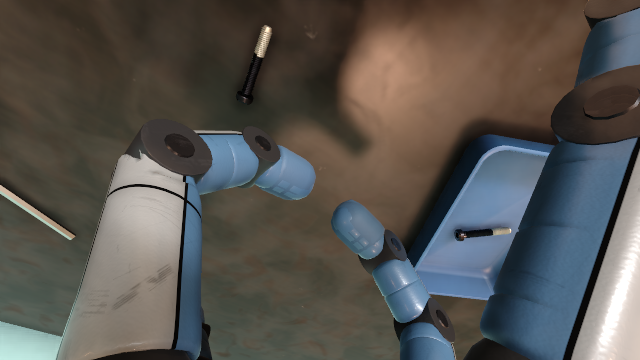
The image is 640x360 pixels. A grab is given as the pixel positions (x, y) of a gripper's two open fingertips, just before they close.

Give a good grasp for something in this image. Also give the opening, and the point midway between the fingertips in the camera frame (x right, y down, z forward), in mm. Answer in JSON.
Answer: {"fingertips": [[213, 48], [293, 89]], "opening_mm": 49, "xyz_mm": [-37, -64, 169]}

